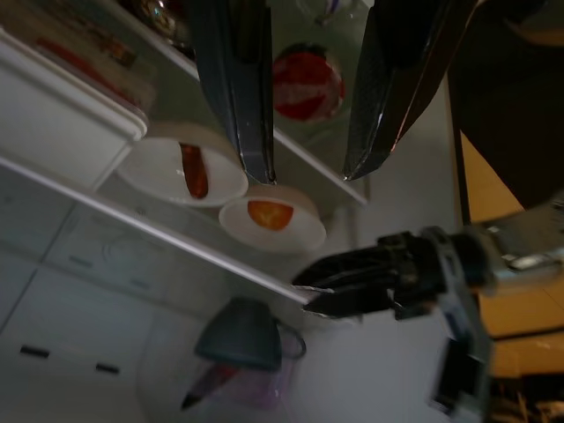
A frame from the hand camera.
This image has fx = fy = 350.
Which one's further back, the spot at pixel 228,26 or the spot at pixel 300,378? Answer: the spot at pixel 300,378
Which one's further back, the spot at pixel 435,31 or the spot at pixel 3,307? Answer: the spot at pixel 3,307
Which one's further back, the spot at pixel 183,154 or the spot at pixel 52,101? Answer: the spot at pixel 183,154
Distance of the spot at pixel 3,307 relative to the spot at pixel 52,101? Answer: 32.5 centimetres
Could you tell me how far apart the spot at pixel 64,40 and the spot at pixel 183,154 really are? Answer: 19.5 centimetres
